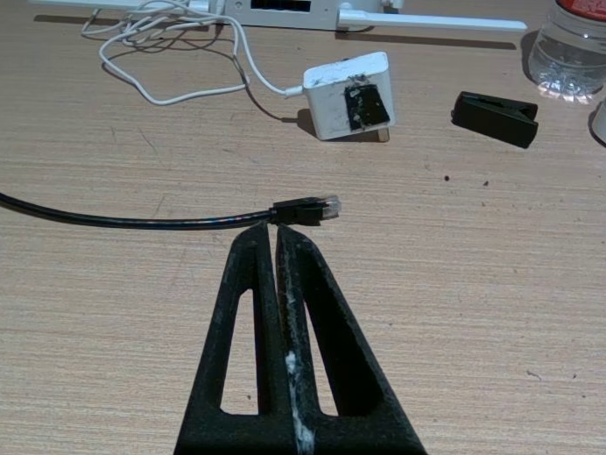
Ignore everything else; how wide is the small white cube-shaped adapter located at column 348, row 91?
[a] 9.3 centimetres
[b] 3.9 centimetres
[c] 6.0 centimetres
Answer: c
